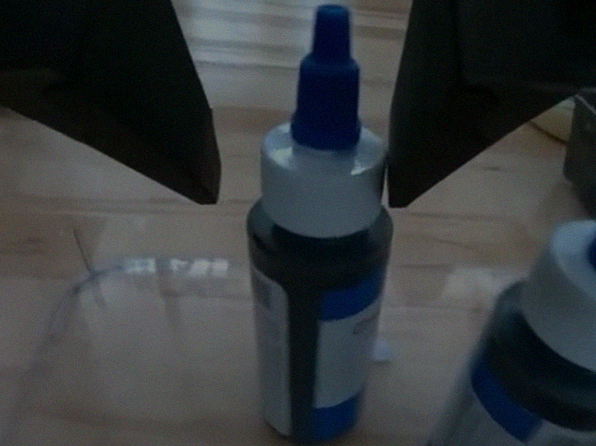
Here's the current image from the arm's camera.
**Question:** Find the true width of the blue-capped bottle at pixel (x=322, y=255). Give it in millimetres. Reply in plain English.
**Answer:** Approximately 32 mm.

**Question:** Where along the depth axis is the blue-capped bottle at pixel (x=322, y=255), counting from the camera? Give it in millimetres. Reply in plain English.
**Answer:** I'd say 104 mm.

